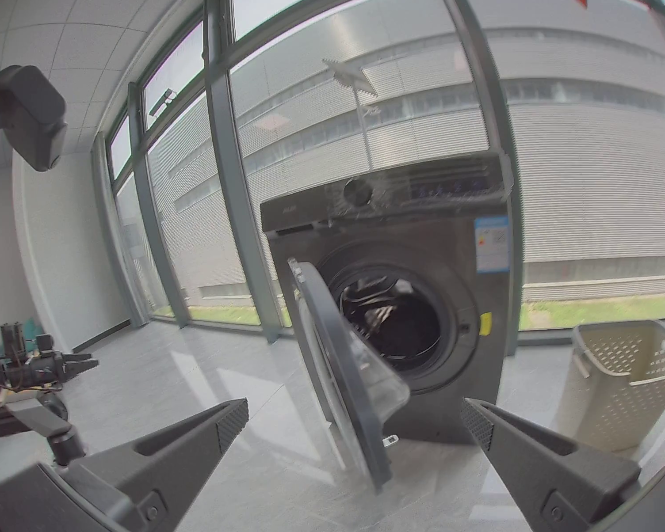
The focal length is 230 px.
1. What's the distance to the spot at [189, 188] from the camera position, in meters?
It's roughly 1.755 meters from the lens.
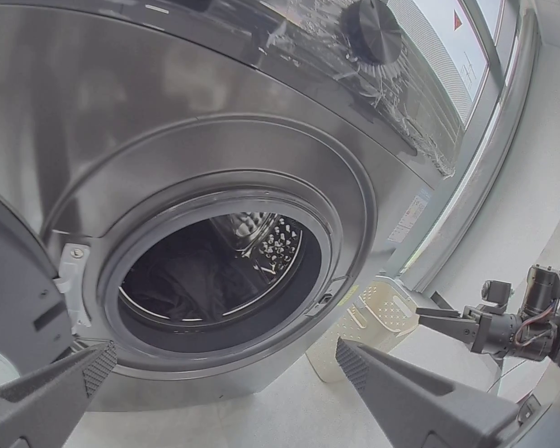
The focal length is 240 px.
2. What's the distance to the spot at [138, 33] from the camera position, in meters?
It's roughly 0.098 meters from the lens.
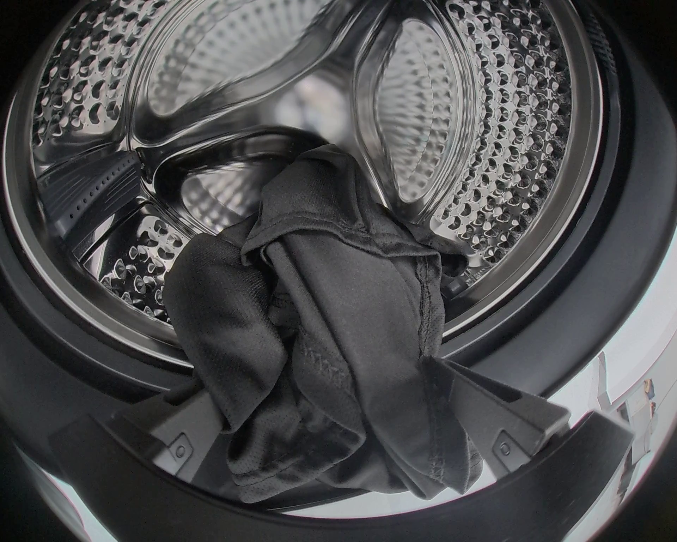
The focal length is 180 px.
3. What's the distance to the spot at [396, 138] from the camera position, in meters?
It's roughly 0.212 meters from the lens.
